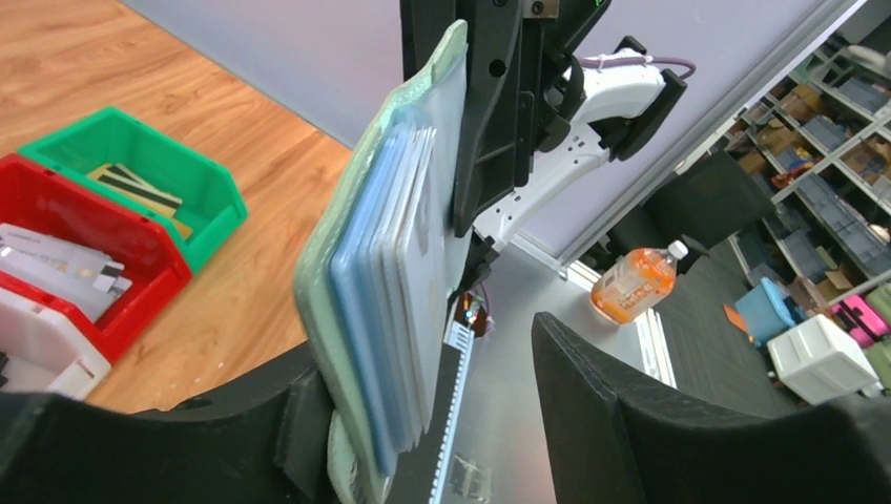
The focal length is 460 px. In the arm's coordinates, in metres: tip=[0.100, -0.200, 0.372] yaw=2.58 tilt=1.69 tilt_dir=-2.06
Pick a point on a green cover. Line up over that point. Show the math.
Green cover: pixel (313, 296)
Spot straight below the gripper: below the picture
Error right in the picture ≈ -0.047 m
Error up in the picture ≈ -0.045 m (measured in the arm's xy plane; from this camera angle, the point appears above the landing spot)
Picture right, in the arm's axes = (cos(yaw), sin(yaw)) = (cos(2.58), sin(2.58)) = (-0.846, 0.533)
Picture up, in the arm's axes = (-sin(yaw), cos(yaw)) = (-0.533, -0.846)
Move = error right × picture right + error up × picture up = -0.047 × (-0.846, 0.533) + (-0.045) × (-0.533, -0.846) = (0.064, 0.013) m
Goal = tip + move = (0.100, -0.200) + (0.064, 0.013) = (0.164, -0.187) m
Distance to move = √(0.064² + 0.013²) = 0.065 m
Lined up before the move (within 0.02 m)? 0.065 ≥ 0.02, so no
